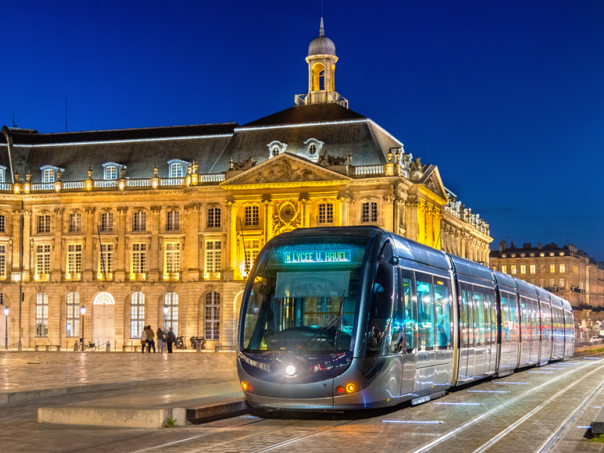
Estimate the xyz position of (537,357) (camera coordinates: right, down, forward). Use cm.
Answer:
(823, 458, 3379)

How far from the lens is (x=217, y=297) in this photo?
232 feet

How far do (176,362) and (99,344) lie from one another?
1305 inches

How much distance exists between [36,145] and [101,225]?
903cm

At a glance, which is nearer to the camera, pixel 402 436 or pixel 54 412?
pixel 402 436

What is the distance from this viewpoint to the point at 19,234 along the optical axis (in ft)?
245

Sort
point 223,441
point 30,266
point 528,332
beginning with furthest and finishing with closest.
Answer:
1. point 30,266
2. point 528,332
3. point 223,441

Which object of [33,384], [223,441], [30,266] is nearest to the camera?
[223,441]

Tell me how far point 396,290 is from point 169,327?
5629 cm

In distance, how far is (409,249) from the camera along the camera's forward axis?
18096mm

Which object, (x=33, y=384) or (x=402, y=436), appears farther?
(x=33, y=384)

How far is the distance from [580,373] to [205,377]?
12213mm

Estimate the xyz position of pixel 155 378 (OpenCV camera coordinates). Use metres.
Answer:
(-4.27, 4.42, 28.17)

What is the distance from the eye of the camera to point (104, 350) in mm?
70732

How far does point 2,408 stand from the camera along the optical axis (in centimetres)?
1937

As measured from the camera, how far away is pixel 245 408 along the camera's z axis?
17.9 meters

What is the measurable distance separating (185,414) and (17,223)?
6222 cm

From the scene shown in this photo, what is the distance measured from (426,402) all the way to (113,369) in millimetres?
17631

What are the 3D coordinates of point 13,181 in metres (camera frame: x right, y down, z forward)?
(-22.30, -3.52, 74.85)

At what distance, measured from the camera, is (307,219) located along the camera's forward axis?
68.6 meters

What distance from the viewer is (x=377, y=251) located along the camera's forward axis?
53.9 ft

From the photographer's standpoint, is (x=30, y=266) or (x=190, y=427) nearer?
(x=190, y=427)

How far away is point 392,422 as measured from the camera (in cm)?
1581
